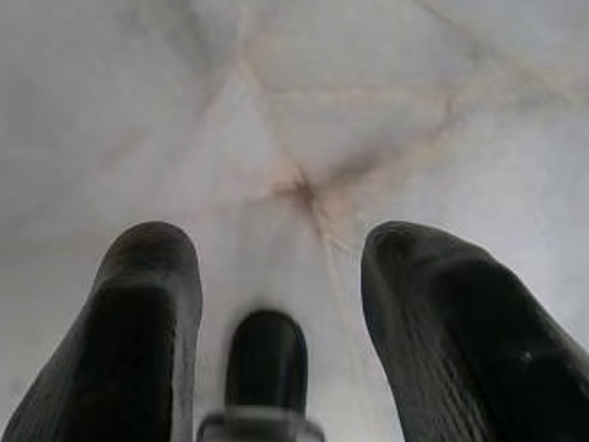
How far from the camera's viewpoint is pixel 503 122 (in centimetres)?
71.1

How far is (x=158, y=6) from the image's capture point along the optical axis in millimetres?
686

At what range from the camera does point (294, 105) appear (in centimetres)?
69.2

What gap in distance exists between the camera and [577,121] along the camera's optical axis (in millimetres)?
720

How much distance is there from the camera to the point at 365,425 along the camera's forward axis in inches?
26.75

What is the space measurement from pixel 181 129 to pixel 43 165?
0.138 metres

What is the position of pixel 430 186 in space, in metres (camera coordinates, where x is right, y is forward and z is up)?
(0.127, 0.699, 0.033)

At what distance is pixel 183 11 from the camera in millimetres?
688

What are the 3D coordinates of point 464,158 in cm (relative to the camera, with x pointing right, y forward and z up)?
(16.0, 70.5, 6.0)

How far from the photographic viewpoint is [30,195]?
26.14 inches

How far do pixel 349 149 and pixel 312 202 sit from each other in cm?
6.2

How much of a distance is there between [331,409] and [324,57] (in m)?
0.335

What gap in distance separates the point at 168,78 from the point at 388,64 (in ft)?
0.700

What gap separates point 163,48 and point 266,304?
0.267 m

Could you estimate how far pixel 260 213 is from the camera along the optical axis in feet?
2.239

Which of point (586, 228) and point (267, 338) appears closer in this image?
point (267, 338)

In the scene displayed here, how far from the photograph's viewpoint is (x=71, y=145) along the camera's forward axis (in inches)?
26.37

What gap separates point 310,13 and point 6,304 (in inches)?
16.08

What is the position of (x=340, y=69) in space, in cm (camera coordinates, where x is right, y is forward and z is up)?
(4.3, 69.8, 14.7)
